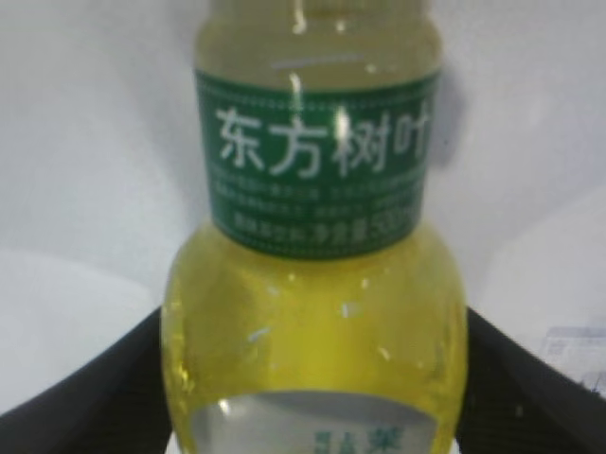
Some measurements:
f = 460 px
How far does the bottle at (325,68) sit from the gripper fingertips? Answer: ~66mm
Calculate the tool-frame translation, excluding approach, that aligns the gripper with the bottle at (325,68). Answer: 3mm to the right, then 65mm up
